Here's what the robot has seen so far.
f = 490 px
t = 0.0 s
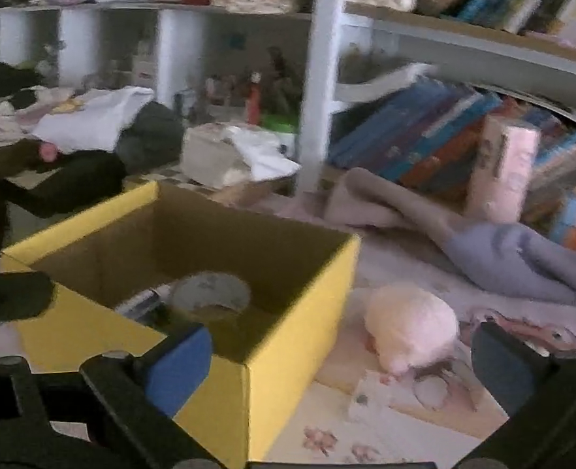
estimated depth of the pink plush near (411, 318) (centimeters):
43.4
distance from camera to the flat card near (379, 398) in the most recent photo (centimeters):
40.7
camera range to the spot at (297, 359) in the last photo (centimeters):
37.5
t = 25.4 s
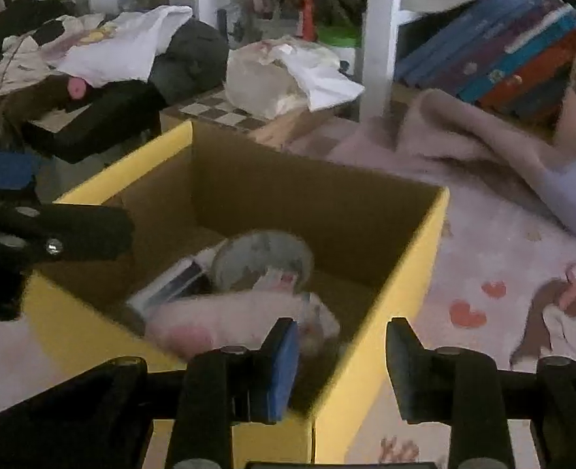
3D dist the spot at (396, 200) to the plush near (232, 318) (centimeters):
15.9
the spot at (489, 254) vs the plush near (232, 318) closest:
plush near (232, 318)
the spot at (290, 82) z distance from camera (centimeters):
56.2
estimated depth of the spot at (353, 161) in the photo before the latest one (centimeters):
86.6
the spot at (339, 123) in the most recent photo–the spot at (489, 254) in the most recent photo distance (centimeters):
32.6
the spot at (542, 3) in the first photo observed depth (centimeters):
61.7
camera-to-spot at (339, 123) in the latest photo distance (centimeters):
70.4
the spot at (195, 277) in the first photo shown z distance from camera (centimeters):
51.0
